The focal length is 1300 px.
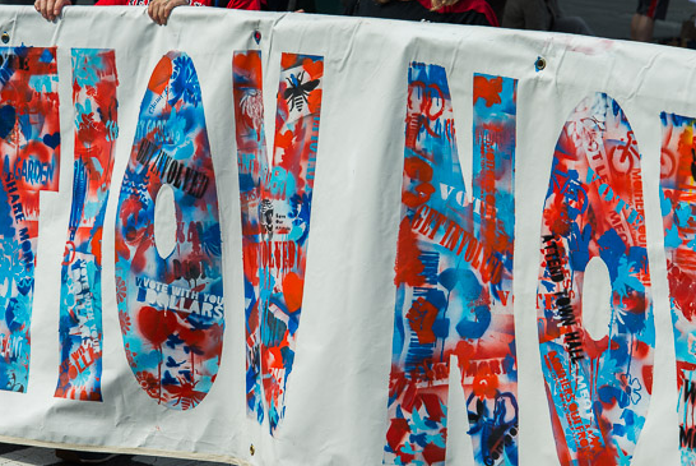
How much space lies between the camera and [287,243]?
152 inches

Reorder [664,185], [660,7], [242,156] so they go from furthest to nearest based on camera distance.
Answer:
[660,7], [242,156], [664,185]

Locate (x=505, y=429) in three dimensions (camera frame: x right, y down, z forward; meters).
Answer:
(0.43, 0.54, 3.61)

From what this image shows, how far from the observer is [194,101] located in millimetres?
4069

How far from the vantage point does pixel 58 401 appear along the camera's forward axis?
4319mm

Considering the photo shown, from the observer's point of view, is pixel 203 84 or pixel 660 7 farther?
pixel 660 7

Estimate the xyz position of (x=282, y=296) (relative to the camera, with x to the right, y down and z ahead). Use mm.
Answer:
(-197, 191, 3880)

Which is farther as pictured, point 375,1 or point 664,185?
point 375,1

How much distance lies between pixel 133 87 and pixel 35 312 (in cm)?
85

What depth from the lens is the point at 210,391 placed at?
414 centimetres

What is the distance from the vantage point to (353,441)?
3.72 m

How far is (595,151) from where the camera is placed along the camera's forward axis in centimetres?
339

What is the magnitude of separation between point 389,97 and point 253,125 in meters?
0.51

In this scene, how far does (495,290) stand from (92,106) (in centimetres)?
153

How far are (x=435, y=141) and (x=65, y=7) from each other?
4.75 ft

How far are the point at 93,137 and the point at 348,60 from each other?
101cm

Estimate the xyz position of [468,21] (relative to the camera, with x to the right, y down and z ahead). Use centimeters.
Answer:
(39, -69, 428)

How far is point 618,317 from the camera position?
3.39 metres

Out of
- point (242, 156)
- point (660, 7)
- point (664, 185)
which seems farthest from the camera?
point (660, 7)

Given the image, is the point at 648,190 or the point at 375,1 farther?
the point at 375,1

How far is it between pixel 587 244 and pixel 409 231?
52 centimetres

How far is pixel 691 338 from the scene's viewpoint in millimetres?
3258

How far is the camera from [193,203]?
409 centimetres
